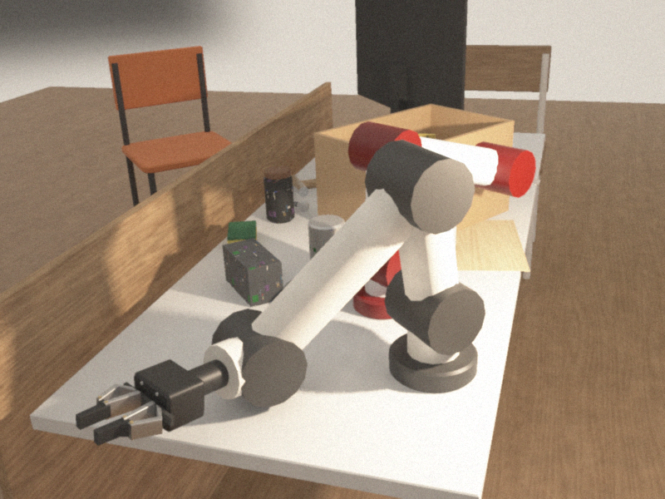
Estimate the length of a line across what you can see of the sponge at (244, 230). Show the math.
Physical size ≈ 6.3 cm
Endpoints: (228, 233), (256, 229)
Size in pixels = √((256 − 228)² + (233 − 229)²) = 28 px
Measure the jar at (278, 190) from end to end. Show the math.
Physical size ≈ 13.5 cm
Endpoints: (277, 166), (281, 223)
Size in pixels = √((281 − 277)² + (223 − 166)²) = 57 px
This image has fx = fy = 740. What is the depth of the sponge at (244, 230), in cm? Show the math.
Distance from the camera = focal length × physical size ÷ size in pixels = 740 × 6.3 ÷ 28 = 166.5 cm
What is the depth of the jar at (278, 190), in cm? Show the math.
Distance from the camera = focal length × physical size ÷ size in pixels = 740 × 13.5 ÷ 57 = 175.3 cm
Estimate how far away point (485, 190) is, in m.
1.695
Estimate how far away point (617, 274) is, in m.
2.956
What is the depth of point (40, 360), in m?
1.206
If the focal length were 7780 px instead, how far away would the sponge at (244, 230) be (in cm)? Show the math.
Distance from the camera = focal length × physical size ÷ size in pixels = 7780 × 6.3 ÷ 28 = 1750.5 cm
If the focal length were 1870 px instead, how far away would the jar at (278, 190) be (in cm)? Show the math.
Distance from the camera = focal length × physical size ÷ size in pixels = 1870 × 13.5 ÷ 57 = 442.9 cm
